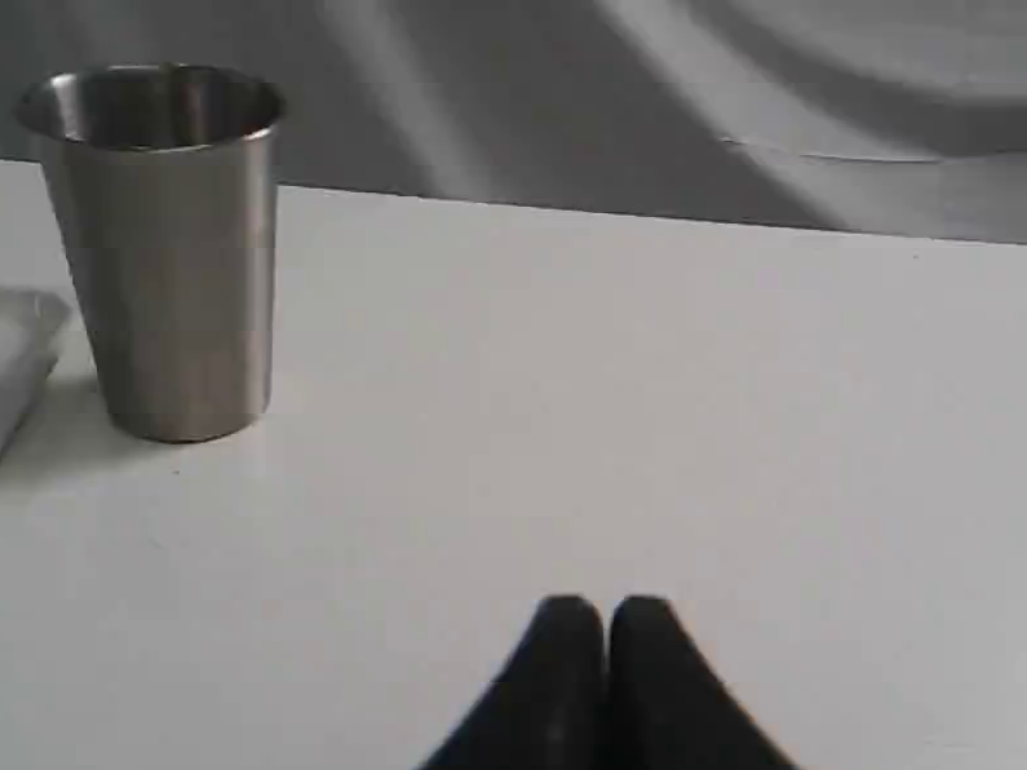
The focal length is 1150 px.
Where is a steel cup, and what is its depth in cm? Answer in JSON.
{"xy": [159, 251], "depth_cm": 39.4}
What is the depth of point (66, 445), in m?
0.430
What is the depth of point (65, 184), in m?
0.383
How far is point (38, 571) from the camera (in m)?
0.372
